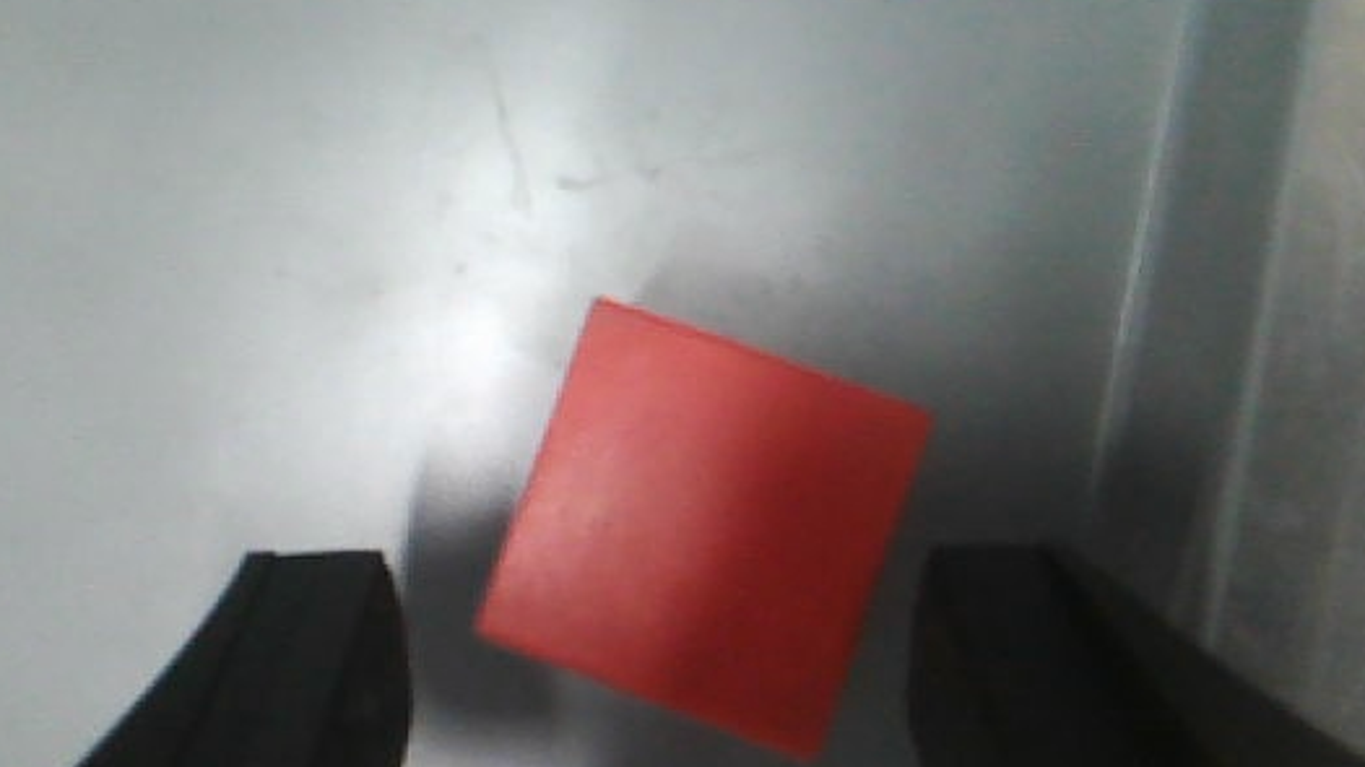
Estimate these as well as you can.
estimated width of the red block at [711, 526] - 3 cm
